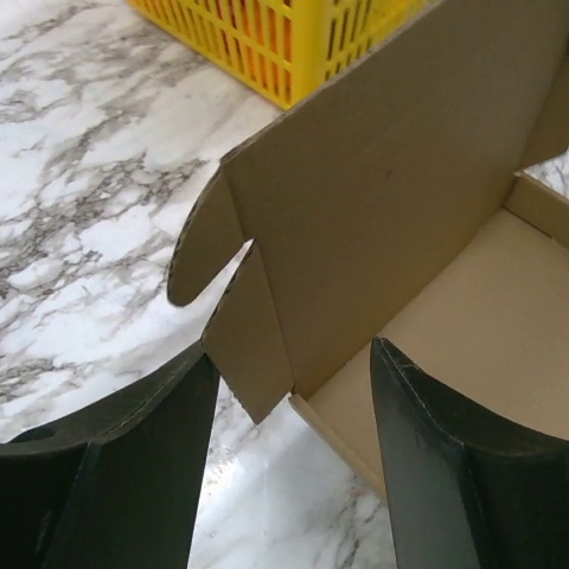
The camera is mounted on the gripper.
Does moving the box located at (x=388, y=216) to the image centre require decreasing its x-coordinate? yes
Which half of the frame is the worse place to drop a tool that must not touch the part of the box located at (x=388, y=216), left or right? right
